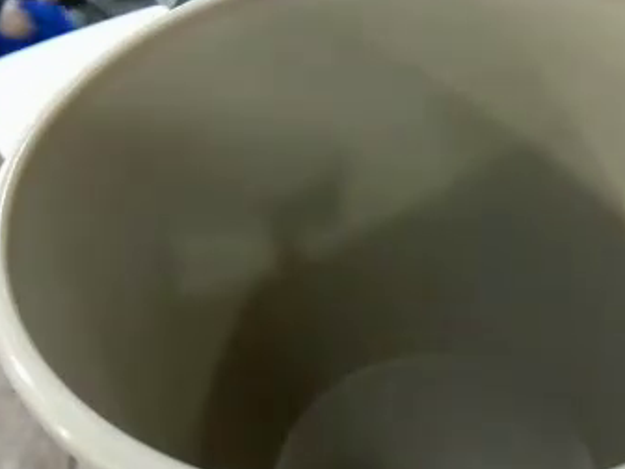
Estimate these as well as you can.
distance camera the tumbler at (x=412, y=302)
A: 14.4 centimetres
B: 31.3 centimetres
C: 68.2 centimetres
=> A
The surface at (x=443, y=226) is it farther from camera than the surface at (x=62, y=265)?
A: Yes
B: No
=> A
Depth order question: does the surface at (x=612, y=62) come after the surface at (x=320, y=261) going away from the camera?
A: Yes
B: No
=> B
